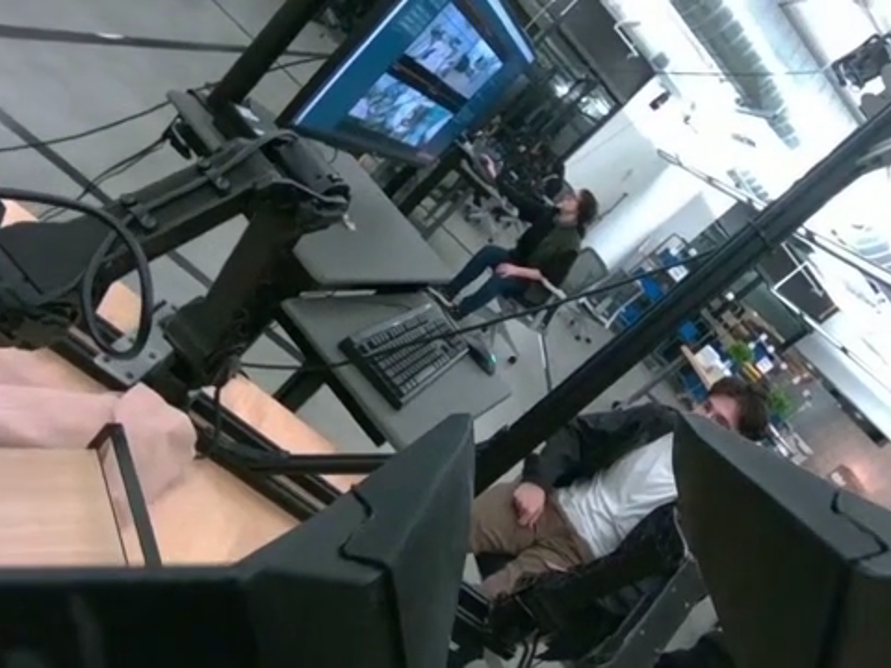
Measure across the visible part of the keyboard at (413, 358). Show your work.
True span ≈ 14.5 cm
Edge pixels: (386, 324), (433, 382)
Span in the image = sqrt((433 - 386)^2 + (382 - 324)^2) = 75 px
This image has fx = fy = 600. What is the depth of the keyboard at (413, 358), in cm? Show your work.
Distance = focal length * true span / span in the image = 600 * 14.5 / 75 = 116.0 cm
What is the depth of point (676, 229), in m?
5.155
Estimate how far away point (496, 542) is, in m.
1.760
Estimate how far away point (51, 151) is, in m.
2.189
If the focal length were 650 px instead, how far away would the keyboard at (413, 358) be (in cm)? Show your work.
Distance = focal length * true span / span in the image = 650 * 14.5 / 75 = 125.7 cm
